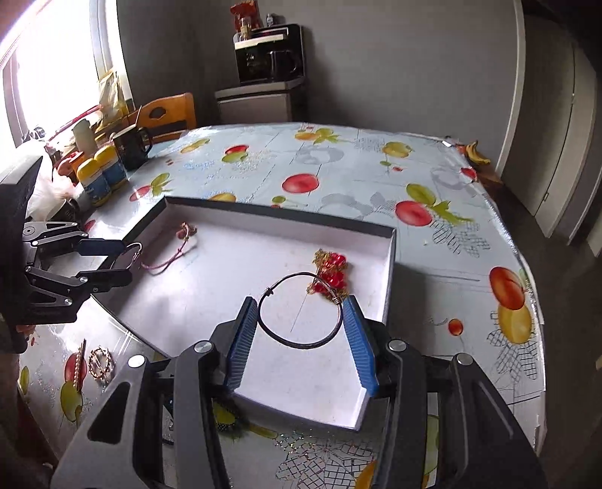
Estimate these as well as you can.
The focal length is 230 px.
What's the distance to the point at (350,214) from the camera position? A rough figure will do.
About 28 cm.
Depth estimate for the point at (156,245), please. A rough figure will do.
About 27 cm.
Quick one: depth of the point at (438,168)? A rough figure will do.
About 35 cm.
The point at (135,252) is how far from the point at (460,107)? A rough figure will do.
About 152 cm.
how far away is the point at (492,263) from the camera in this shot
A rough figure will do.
About 20 cm.
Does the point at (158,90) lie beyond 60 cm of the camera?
Yes.
